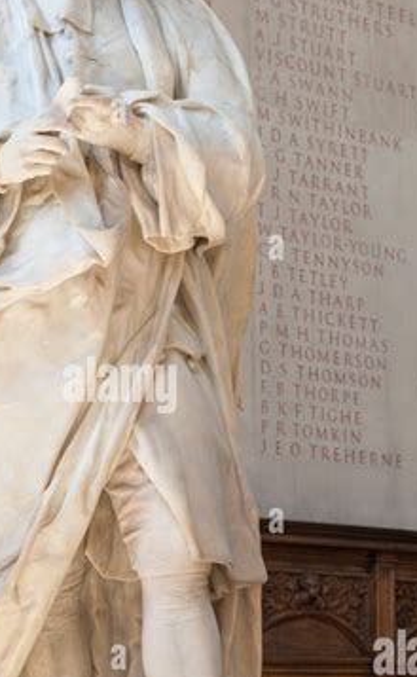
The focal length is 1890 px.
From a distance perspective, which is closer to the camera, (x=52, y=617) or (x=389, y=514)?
(x=52, y=617)

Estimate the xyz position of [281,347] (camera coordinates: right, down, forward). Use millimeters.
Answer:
(263, 35, 6832)

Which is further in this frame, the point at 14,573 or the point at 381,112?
the point at 381,112

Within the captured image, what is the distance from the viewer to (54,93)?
11.0ft

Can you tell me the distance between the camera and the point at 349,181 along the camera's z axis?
717 centimetres

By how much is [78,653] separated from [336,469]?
12.0 feet

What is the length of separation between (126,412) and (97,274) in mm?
240

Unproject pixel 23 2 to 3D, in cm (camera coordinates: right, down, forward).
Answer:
(-34, -61, 345)

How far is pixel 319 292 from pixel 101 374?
12.8 feet

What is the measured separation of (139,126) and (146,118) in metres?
0.03

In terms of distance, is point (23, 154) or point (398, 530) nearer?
point (23, 154)

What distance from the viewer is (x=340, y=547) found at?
660 cm

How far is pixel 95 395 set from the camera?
3.13 m

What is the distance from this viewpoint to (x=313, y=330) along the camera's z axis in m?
6.94

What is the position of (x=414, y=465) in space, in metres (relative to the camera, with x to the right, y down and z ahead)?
(0.78, 0.48, 7.19)

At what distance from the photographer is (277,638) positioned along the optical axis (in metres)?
6.42

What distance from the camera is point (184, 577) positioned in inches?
122

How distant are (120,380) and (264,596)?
331 centimetres

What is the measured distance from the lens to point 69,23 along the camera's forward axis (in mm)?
3429

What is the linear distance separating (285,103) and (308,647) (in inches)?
78.4

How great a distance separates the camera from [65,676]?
328cm
